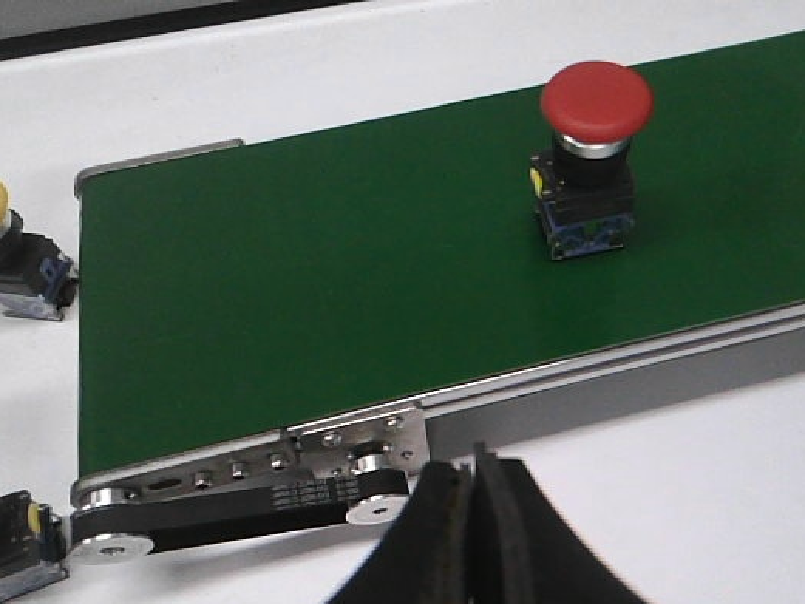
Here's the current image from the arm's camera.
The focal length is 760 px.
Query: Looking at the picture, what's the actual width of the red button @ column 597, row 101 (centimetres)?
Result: About 3.9 centimetres
